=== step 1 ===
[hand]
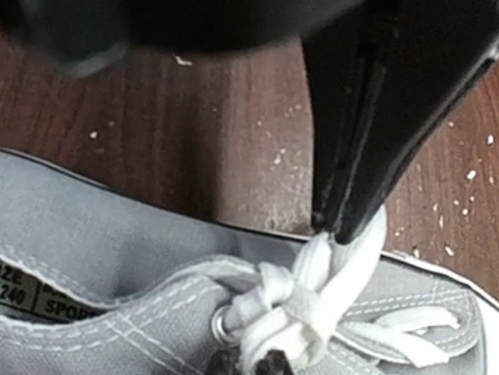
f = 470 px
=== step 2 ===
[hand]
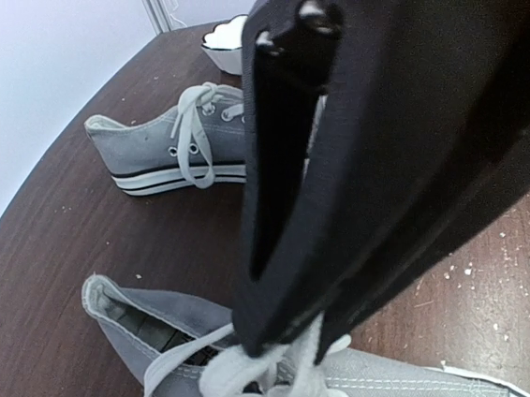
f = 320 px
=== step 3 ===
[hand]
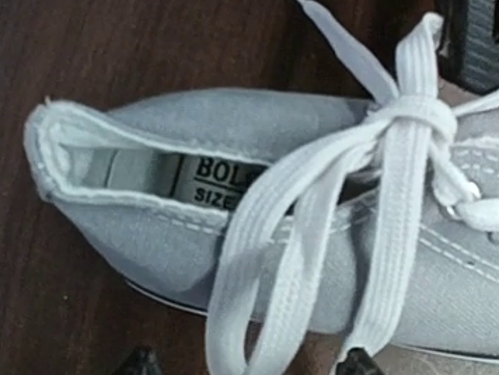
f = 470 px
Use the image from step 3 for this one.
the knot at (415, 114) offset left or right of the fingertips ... 3.6 cm to the right.
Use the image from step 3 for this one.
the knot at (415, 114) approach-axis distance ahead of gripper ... 2.8 cm.
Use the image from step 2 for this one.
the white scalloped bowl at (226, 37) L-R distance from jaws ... 5.7 cm to the left.
